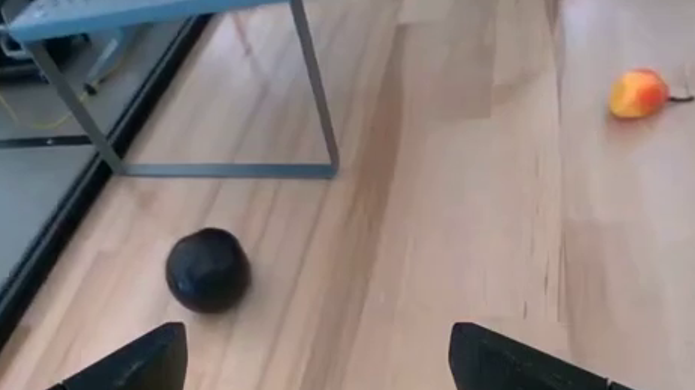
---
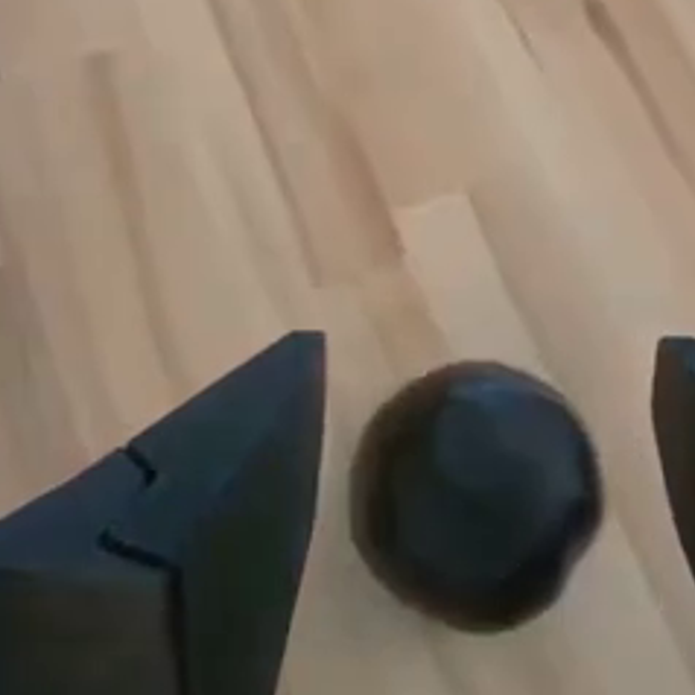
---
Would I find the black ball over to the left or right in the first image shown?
left
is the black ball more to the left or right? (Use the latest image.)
right
